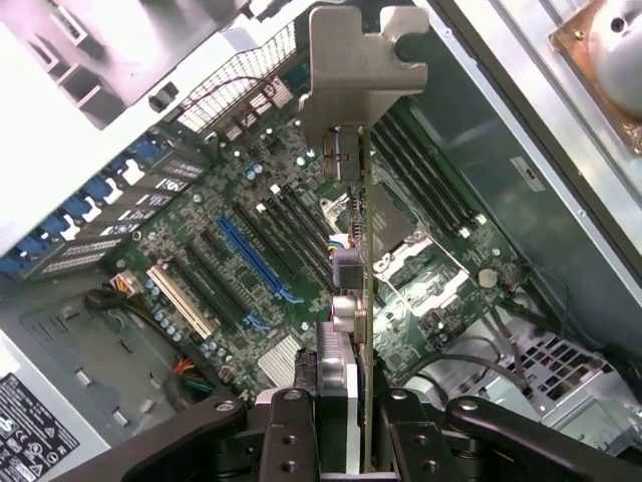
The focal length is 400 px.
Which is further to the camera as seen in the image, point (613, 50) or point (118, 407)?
point (613, 50)

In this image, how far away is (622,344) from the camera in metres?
0.327

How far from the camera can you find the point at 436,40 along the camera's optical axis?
9.40 inches

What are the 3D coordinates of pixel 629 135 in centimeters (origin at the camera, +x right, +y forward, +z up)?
(31.5, 39.8, 11.3)

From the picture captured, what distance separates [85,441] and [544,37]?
52.7cm

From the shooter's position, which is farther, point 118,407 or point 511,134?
point 118,407

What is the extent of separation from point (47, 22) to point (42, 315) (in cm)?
28.9

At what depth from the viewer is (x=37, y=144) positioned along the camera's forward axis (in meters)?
0.394

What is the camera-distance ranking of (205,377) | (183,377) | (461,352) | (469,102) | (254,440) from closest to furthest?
1. (254,440)
2. (469,102)
3. (183,377)
4. (205,377)
5. (461,352)

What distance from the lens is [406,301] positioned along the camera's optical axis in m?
0.387

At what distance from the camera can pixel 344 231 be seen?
0.387 m

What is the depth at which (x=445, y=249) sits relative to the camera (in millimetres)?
390

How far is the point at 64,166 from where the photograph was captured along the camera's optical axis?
0.232 m

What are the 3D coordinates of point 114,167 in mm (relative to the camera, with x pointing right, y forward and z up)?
(-141, 270, 54)

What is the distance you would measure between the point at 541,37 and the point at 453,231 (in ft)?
0.716

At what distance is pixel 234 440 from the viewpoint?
0.307 ft

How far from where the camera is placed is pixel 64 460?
0.829ft

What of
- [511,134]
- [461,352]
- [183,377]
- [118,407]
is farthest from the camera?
[461,352]

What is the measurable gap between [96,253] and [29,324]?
98 millimetres

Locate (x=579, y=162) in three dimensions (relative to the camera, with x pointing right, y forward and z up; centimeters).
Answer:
(26.8, 40.4, 8.6)

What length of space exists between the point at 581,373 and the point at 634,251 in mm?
144

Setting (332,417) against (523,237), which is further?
(523,237)

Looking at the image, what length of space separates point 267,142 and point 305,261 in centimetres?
12.0
